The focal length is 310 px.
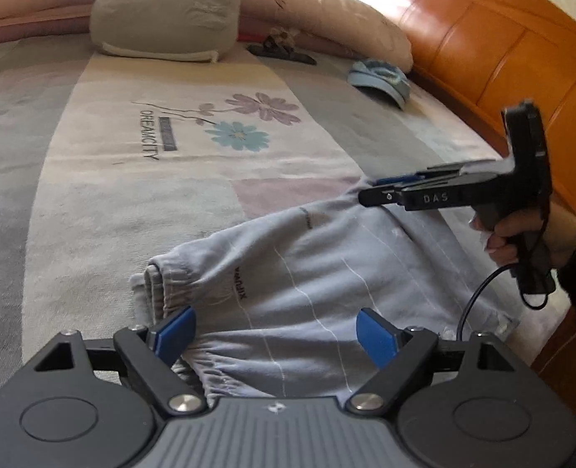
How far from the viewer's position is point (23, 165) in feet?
0.658

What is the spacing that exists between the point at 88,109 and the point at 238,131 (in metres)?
0.186

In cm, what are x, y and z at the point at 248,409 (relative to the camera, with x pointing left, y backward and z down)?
(0.8, -5.7, 3.7)

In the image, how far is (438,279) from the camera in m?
0.246

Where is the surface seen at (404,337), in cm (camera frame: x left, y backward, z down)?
(-4.4, -10.6, 3.8)

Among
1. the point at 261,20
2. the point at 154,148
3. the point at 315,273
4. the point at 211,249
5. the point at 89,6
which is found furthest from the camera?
the point at 261,20

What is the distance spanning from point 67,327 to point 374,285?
0.657 ft

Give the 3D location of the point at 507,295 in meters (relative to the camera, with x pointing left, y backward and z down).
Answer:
(-0.257, -0.291, 0.070)

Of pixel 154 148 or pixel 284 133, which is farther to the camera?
pixel 284 133

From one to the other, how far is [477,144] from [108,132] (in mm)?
857

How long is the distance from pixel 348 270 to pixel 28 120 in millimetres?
373

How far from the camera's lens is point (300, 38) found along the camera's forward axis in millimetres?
778

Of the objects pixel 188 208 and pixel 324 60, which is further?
pixel 324 60

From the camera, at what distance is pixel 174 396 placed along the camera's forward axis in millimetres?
61

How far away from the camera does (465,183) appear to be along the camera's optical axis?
196mm

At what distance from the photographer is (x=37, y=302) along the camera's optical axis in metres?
0.139

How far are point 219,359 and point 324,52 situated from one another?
0.950 m

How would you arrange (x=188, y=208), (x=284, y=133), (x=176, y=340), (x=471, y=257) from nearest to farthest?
(x=176, y=340), (x=188, y=208), (x=471, y=257), (x=284, y=133)

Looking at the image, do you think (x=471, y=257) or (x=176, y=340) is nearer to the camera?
(x=176, y=340)

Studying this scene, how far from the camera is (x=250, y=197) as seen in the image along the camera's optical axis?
0.267 meters

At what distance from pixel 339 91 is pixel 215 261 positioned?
527 mm

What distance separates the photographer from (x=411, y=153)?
46.7cm

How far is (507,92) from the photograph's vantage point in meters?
0.747
